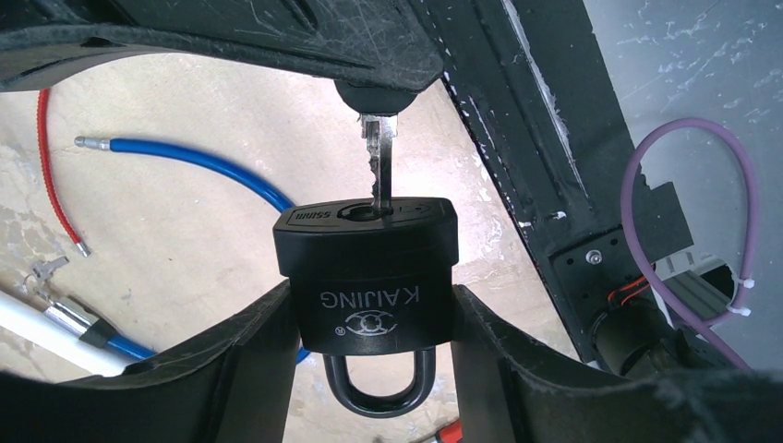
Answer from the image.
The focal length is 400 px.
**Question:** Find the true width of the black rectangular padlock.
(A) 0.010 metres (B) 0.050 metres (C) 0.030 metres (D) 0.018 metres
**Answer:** (B)

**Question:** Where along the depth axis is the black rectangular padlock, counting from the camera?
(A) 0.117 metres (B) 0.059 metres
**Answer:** (A)

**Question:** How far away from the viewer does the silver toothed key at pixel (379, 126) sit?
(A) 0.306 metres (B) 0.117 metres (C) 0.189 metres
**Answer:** (B)

